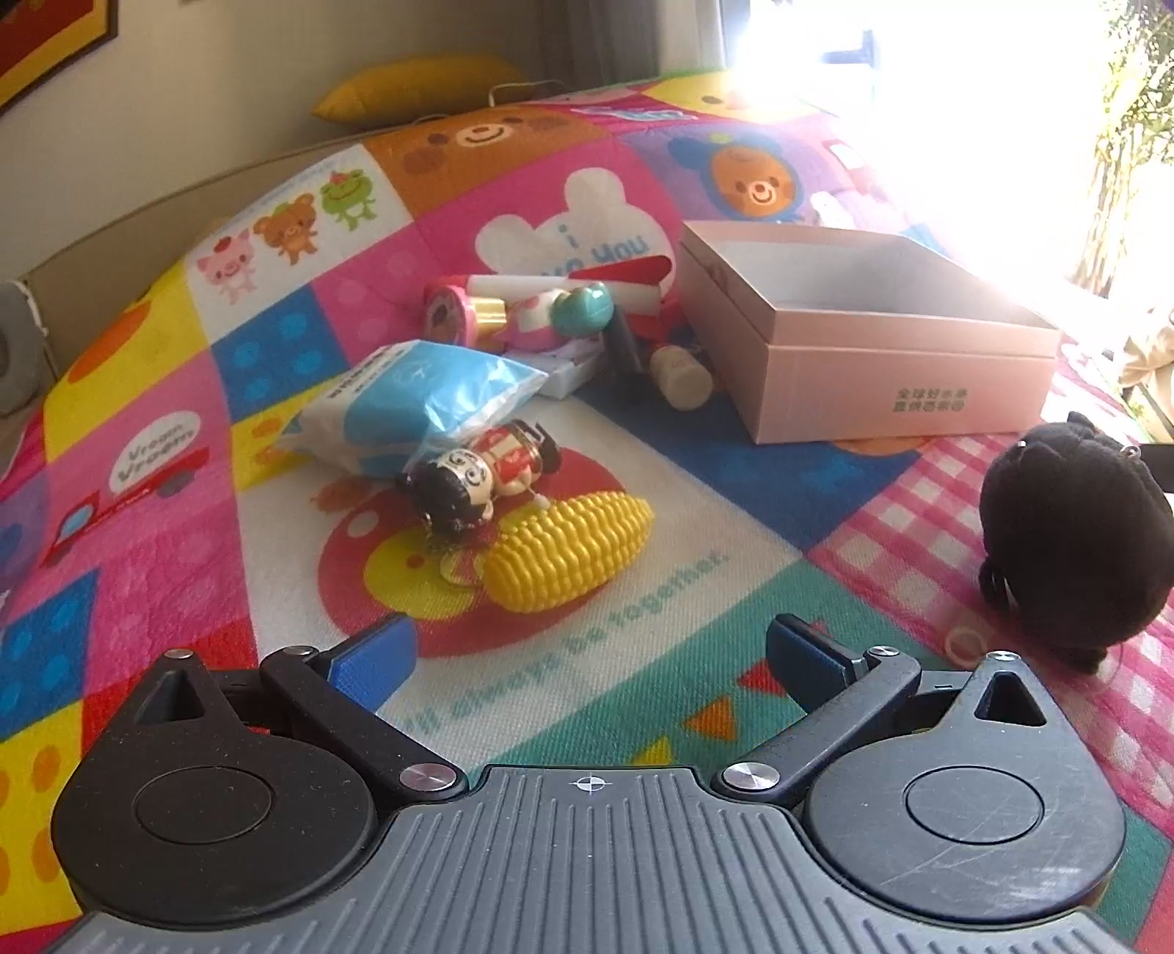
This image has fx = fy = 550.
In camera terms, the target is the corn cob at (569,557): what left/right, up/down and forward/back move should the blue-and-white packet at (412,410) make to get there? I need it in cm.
6.6 right, 5.3 down, 4.5 back
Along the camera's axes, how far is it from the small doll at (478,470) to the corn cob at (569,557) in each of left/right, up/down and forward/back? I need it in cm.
3.7 right, 2.8 down, 3.9 back
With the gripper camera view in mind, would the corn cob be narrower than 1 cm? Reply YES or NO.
NO.
